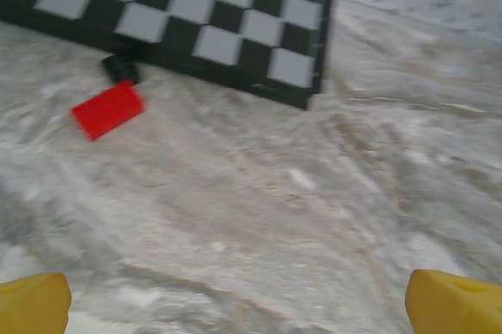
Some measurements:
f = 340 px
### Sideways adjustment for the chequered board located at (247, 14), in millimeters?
Right by 12 mm

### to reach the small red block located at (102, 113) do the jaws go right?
No

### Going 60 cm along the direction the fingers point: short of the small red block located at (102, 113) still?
No

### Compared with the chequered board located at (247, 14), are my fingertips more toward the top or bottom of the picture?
Bottom

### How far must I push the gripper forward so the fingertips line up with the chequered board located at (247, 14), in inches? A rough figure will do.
Roughly 13 in

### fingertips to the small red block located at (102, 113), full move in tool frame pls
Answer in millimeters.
Left by 128 mm, down by 23 mm, forward by 242 mm

